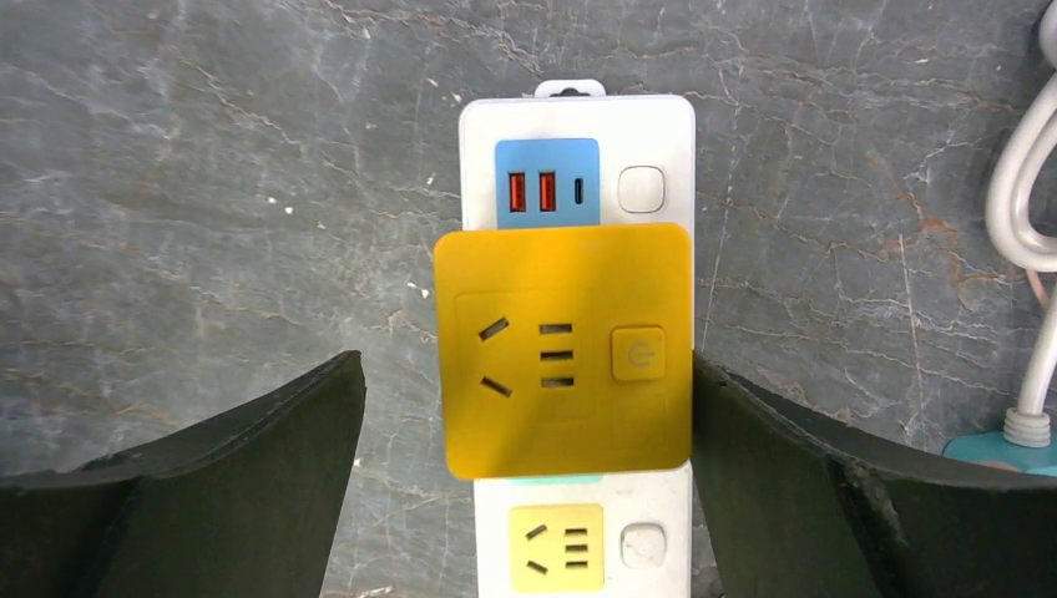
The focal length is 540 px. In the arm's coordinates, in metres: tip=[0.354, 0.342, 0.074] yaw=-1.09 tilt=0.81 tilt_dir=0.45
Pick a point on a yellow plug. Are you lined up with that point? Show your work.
Yellow plug: pixel (566, 312)
Spot straight below the gripper: (520, 361)
Gap right in the image ≈ 0.011 m
Gap up in the image ≈ 0.016 m
Image right, in the arm's axes = (cos(yaw), sin(yaw)) = (cos(-1.09), sin(-1.09)) = (0.462, -0.887)
Image up, in the arm's axes = (-sin(yaw), cos(yaw)) = (0.887, 0.462)
Move = gap right · image right + gap up · image up = 0.011 · (0.462, -0.887) + 0.016 · (0.887, 0.462) = (0.019, -0.002) m
Goal = tip + move = (0.354, 0.342) + (0.019, -0.002) = (0.373, 0.340) m
Length of the move = √(0.019² + (-0.002)²) = 0.019 m
Lined up (within 0.02 m)? 0.019 < 0.02, so yes
